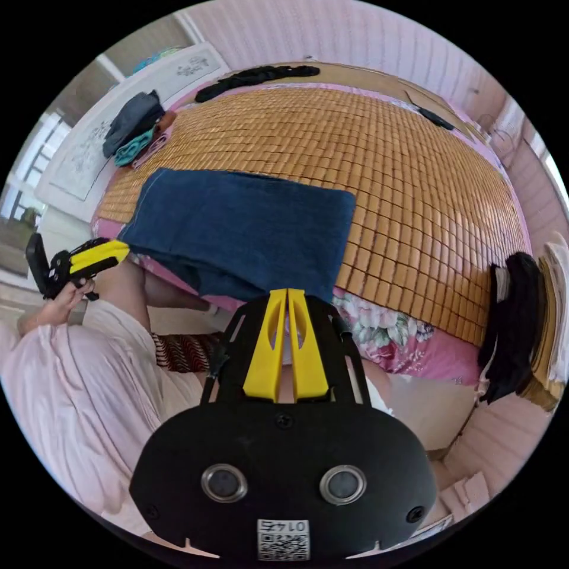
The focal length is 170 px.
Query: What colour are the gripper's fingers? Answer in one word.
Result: Yellow
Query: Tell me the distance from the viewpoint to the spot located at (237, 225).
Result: I'd say 30.1cm.
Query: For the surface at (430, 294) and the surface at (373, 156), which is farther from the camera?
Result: That would be the surface at (373, 156).
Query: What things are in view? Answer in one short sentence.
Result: There is a bed with a woven tile mat and floral pink bedding, a folded blue garment, several piles of cloth, a person in pale clothing, and two black and yellow grippers.
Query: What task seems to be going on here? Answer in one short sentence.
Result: Someone seems to be folding clothes on a bed using hand-held grippers.
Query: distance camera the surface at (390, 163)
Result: The depth is 29.3cm.
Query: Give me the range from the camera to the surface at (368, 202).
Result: Roughly 29.2cm.
